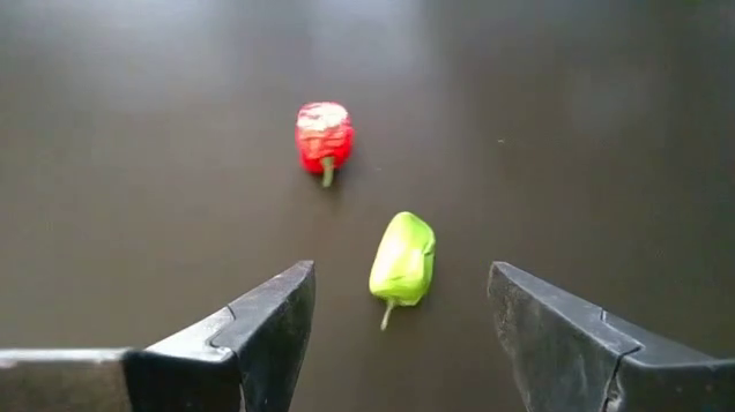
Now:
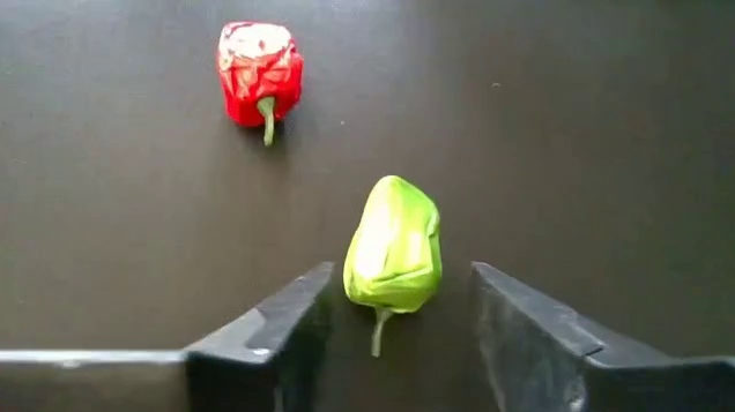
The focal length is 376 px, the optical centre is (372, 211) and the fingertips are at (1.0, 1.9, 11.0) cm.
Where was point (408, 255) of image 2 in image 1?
[409, 265]
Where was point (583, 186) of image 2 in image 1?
[572, 220]
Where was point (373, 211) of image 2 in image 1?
[389, 236]
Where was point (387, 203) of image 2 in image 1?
[399, 231]
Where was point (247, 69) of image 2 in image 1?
[316, 139]
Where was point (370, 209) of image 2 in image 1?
[388, 234]
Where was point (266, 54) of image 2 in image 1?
[329, 128]
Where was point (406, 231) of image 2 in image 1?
[409, 250]
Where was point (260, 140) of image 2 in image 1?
[322, 184]
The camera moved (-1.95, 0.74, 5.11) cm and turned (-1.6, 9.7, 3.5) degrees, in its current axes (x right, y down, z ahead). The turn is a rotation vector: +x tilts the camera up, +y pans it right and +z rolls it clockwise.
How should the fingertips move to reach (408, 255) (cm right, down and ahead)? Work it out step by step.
Match in image 1: (409, 265)
Lens distortion: small
Corrected for the turn = (409, 265) rotated by (1.6, -9.7, -3.5) degrees = (348, 254)
Disparity in x = 348 - 408 = -60 px
Pixels from centre = 348 - 372 = -24 px
Depth = (focal length * move right - pixels from centre * move ahead) / disparity = (376 * (-1.95) - (-24) * 5.11) / (-60) = (-733.2 - (-122.64)) / (-60) = -610.56 / (-60) = 10.2 cm
Right of the camera = (x - centre x) * depth / focal length = (408 - 372) * 10.2 / 376 = 1.0 cm
Down from the camera = (y - centre y) * depth / focal length = (255 - 211) * 10.2 / 376 = 1.2 cm
From the fingertips = (right, down, depth) - fingertips = (1.0, 1.2, 10.2) - (1.0, 1.9, 11.0) = (0.0, -0.7, -0.8) cm
Between the fingers? yes
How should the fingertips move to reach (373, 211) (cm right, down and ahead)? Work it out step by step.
Match in image 1: (389, 236)
Lens distortion: small
Corrected for the turn = (389, 236) rotated by (1.6, -9.7, -3.5) degrees = (326, 226)
Disparity in x = 326 - 373 = -47 px
Pixels from centre = 326 - 372 = -46 px
Depth = (focal length * move right - pixels from centre * move ahead) / disparity = (376 * (-1.95) - (-46) * 5.11) / (-47) = (-733.2 - (-235.06)) / (-47) = -498.14 / (-47) = 10.6 cm
Right of the camera = (x - centre x) * depth / focal length = (373 - 372) * 10.6 / 376 = 0.0 cm
Down from the camera = (y - centre y) * depth / focal length = (211 - 211) * 10.6 / 376 = 0.0 cm
From the fingertips = (right, down, depth) - fingertips = (0.0, 0.0, 10.6) - (1.0, 1.9, 11.0) = (-1.0, -1.9, -0.4) cm
Between the fingers? no
